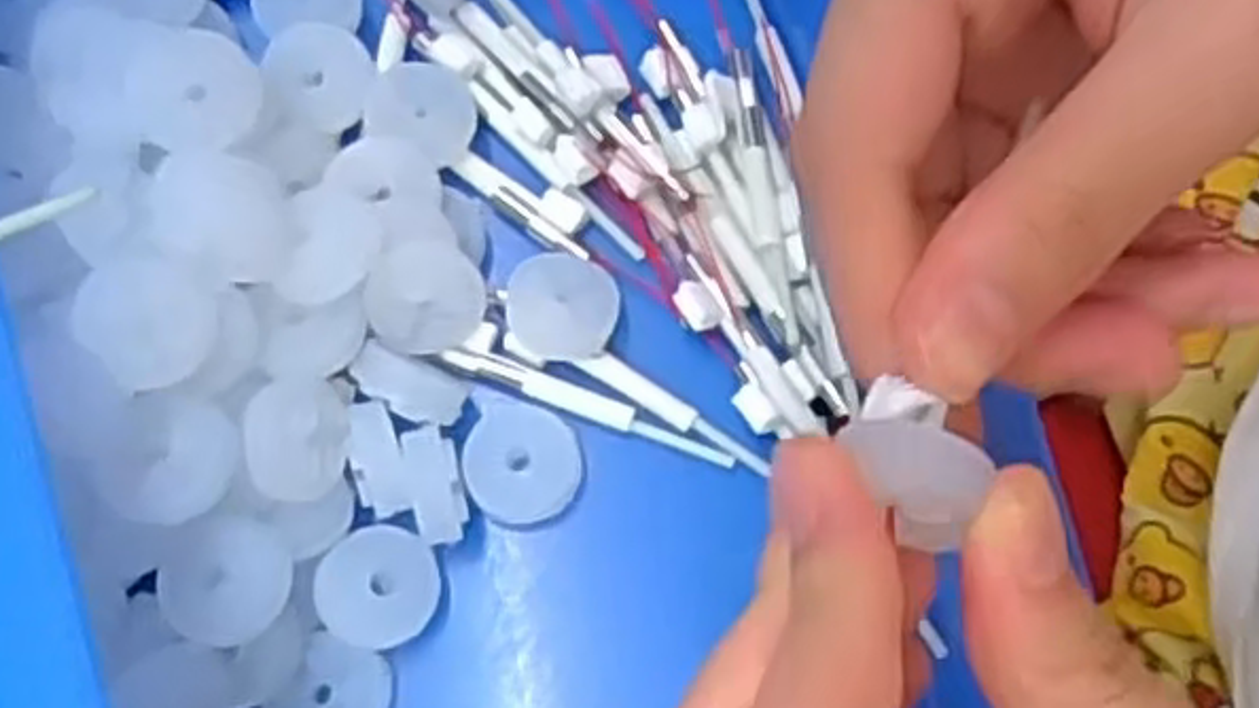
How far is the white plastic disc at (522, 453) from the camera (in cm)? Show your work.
Edges: (520, 401), (520, 528)
True size ≈ 2.3 cm
Apparent size = 528 - 401 = 127 px
Focal length ≈ 1410 px
Distance from the camera = focal length × true size / apparent size = 1410 × 2.3 / 127 = 25.5 cm
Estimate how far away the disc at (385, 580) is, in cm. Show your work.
Edges: (312, 587), (442, 587)
True size ≈ 2.2 cm
Apparent size = 442 - 312 = 130 px
Distance from the camera = focal length × true size / apparent size = 1410 × 2.2 / 130 = 23.9 cm
